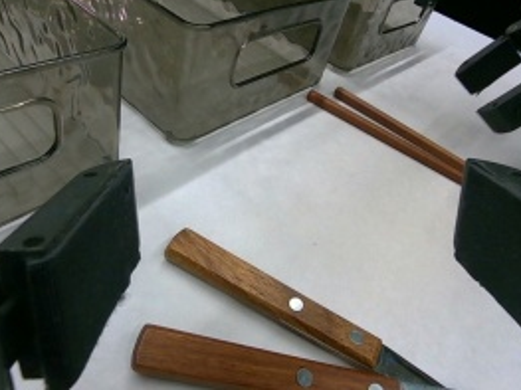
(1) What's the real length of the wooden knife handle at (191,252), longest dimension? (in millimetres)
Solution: Approximately 97 millimetres.
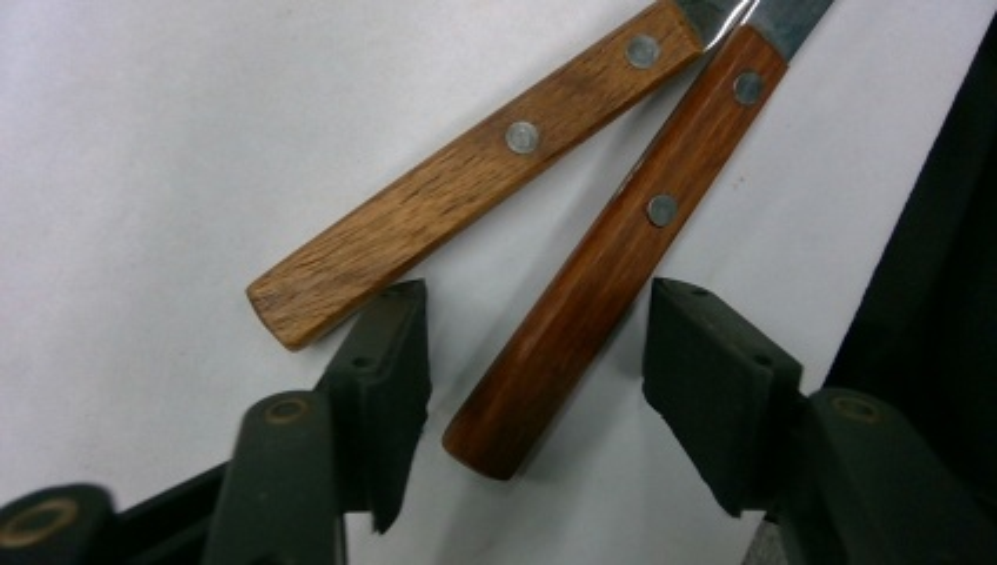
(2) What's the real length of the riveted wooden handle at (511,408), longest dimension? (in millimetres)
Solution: Approximately 99 millimetres.
